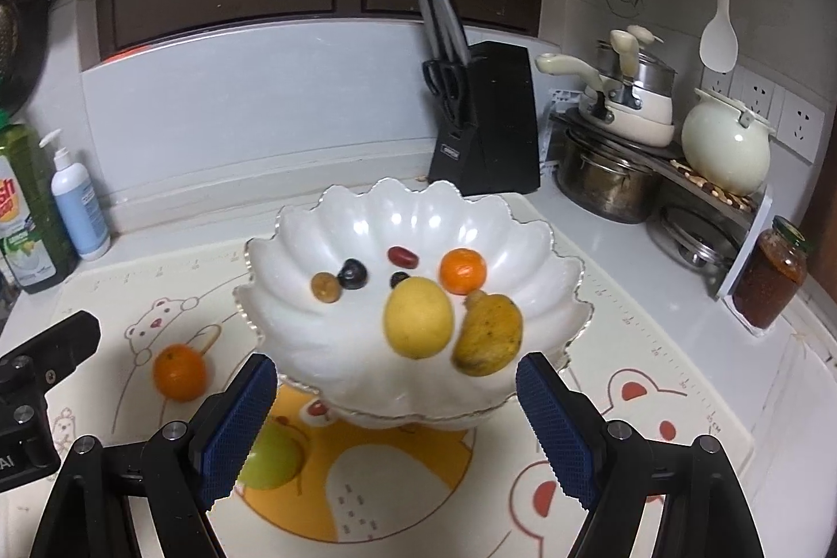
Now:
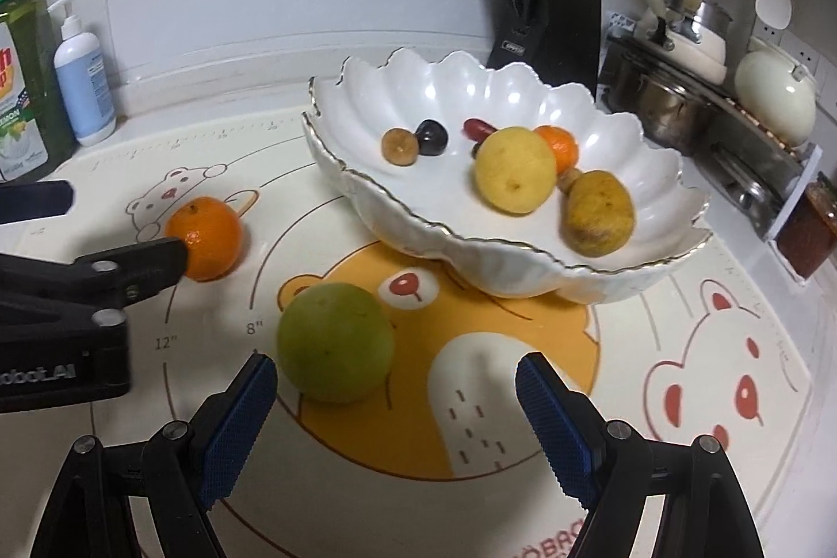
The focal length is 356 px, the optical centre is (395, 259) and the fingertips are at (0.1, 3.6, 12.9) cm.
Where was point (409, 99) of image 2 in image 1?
[340, 236]
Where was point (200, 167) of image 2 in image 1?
[178, 298]
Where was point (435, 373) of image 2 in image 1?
[333, 471]
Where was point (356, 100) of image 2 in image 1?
[292, 246]
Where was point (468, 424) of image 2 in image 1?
[351, 508]
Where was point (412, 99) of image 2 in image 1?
[343, 235]
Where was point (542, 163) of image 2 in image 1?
[434, 308]
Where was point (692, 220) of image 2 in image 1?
[568, 341]
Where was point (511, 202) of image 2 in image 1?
[405, 348]
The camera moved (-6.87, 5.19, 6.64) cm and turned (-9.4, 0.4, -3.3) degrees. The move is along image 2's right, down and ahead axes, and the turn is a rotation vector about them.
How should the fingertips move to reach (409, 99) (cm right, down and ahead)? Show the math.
Same point in image 1: (340, 236)
Lens distortion: too large to triangulate
Depth ≈ 29.2 cm
Right of the camera ≈ 1.3 cm
Down from the camera ≈ -14.2 cm
From the fingertips = (right, down, depth) − fingertips = (1.3, -14.2, 29.2) − (0.1, 3.6, 12.9) = (1.2, -17.8, 16.3) cm
Between the fingers? no
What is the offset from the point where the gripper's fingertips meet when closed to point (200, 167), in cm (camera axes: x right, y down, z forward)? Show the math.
Same point in image 1: (178, 298)
Lens distortion: too large to triangulate
Depth ≈ 25.5 cm
Right of the camera ≈ -16.1 cm
Down from the camera ≈ -7.6 cm
From the fingertips = (right, down, depth) − fingertips = (-16.1, -7.6, 25.5) − (0.1, 3.6, 12.9) = (-16.2, -11.2, 12.6) cm
Between the fingers? no
